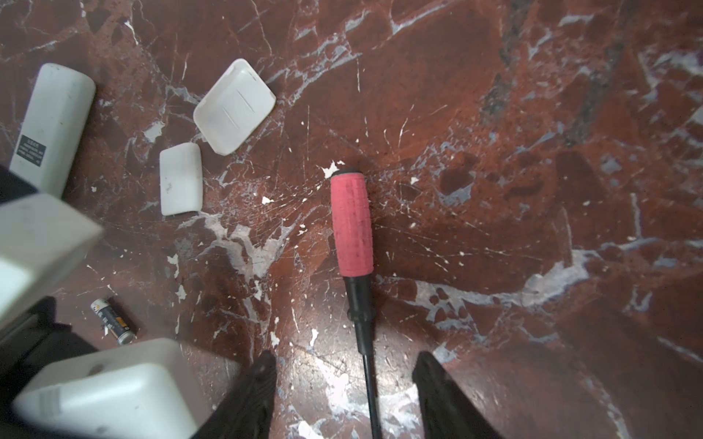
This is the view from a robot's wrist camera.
The larger white cover at column 234, row 106 sits toward which compass direction, east or west, if this photo was taken with the camera level and looking north?
West.

To push the dark battery at column 112, row 321 out of the shot without it ever being centred, should the camera turn right or left?
Right.

